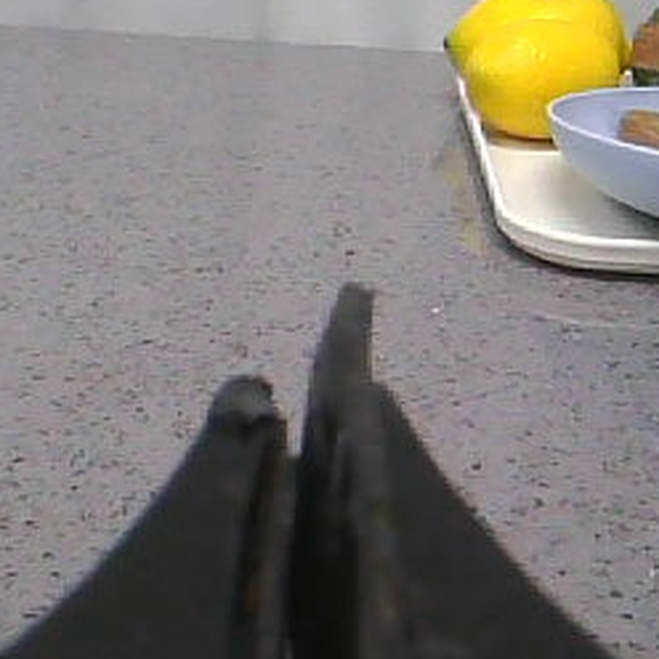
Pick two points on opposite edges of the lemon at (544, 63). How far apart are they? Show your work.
Real size ≈ 6.6 cm
Endpoints: (479, 116), (591, 27)
Apparent size = √((591 − 479)² + (116 − 27)²) = 143 px
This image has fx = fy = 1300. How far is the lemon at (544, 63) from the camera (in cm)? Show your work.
Depth = focal length × real size ÷ apparent size = 1300 × 6.6 ÷ 143 = 60.0 cm
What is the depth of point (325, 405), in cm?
10.8
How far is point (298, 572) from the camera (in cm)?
10.0
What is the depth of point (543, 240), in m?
0.457
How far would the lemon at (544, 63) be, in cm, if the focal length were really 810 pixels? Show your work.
Depth = focal length × real size ÷ apparent size = 810 × 6.6 ÷ 143 = 37.4 cm
